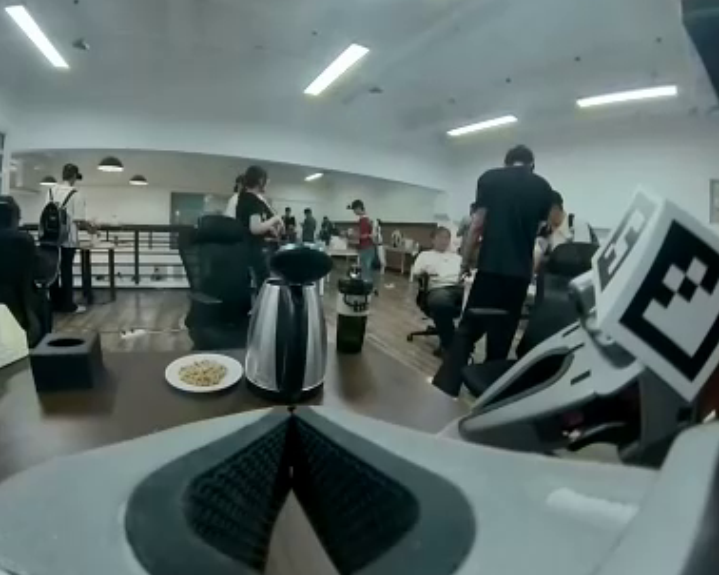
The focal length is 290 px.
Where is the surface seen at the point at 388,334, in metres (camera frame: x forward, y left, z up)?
(3.277, -0.337, -0.524)

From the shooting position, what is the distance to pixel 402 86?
13.547 feet

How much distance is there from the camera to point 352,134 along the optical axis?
4722 mm

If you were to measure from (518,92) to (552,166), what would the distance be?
4.561 feet

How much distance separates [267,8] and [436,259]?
3514mm

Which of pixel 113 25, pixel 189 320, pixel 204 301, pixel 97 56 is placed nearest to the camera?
pixel 204 301

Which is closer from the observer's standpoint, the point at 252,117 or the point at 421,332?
the point at 421,332

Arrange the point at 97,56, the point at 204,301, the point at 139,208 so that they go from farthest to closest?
the point at 139,208
the point at 97,56
the point at 204,301

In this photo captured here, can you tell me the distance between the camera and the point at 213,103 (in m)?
3.377

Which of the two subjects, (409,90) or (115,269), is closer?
(115,269)

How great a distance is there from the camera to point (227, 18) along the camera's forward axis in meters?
2.410

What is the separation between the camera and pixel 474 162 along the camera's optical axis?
18.517 feet

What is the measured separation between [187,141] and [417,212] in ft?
16.458

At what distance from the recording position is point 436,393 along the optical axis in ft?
1.926

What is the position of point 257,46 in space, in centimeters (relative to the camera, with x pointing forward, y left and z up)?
(305.6, 125.5, 337.3)

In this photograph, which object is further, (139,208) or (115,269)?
(139,208)

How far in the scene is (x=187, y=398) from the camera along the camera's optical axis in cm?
42.5

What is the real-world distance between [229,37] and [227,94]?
863mm

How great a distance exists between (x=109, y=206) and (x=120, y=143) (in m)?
1.360

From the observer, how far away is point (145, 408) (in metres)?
0.368

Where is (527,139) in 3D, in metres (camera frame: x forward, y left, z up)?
(4.688, -3.151, 2.566)

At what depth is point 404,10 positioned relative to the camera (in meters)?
2.507

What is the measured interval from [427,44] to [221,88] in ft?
9.769
